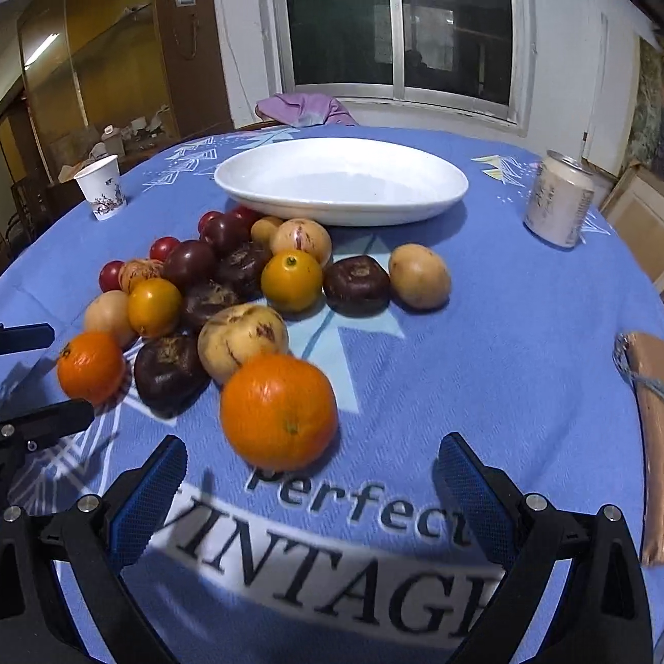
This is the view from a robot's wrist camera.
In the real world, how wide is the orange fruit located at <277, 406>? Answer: 4.5 centimetres
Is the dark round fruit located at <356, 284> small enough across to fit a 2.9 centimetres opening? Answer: no
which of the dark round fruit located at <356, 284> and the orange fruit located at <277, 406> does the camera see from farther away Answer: the dark round fruit
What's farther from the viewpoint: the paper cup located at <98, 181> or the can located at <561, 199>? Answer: the paper cup
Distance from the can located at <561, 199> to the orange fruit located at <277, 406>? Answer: 30.3 centimetres
